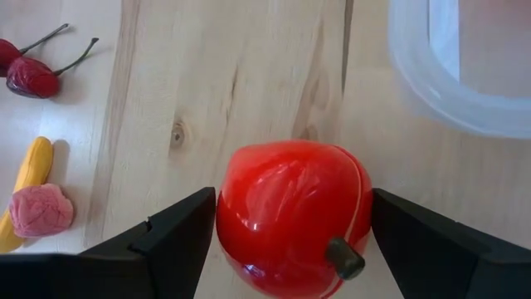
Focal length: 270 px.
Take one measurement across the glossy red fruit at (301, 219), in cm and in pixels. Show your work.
True span ≈ 5.4 cm
Endpoints: (217, 212), (369, 225)
Span in pixels = √((369 − 217)² + (225 − 212)²) = 153 px
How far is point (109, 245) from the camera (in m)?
0.061
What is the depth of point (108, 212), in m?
0.147
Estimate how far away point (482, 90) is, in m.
0.119
